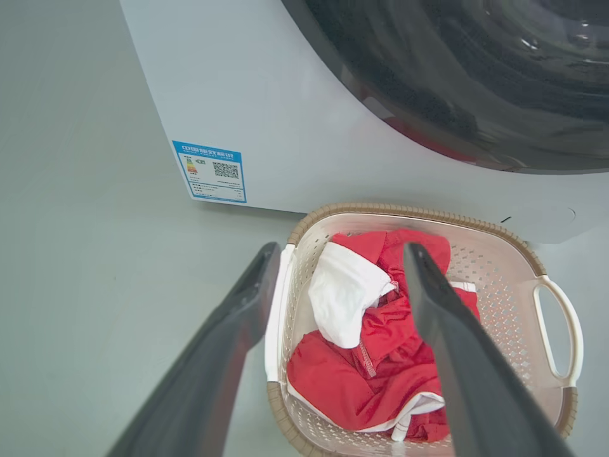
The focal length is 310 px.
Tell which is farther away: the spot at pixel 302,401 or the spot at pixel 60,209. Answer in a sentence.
That would be the spot at pixel 60,209.

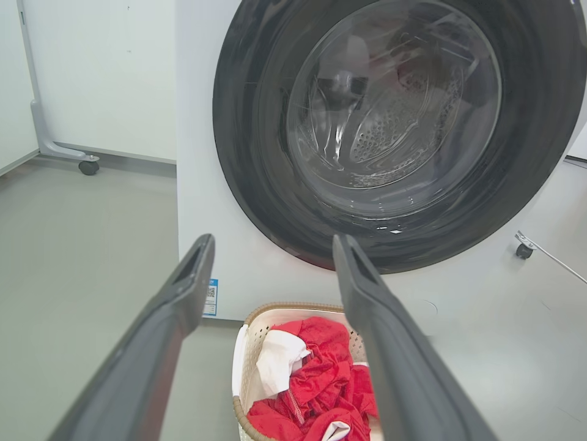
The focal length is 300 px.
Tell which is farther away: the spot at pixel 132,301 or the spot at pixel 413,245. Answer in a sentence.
That would be the spot at pixel 132,301.

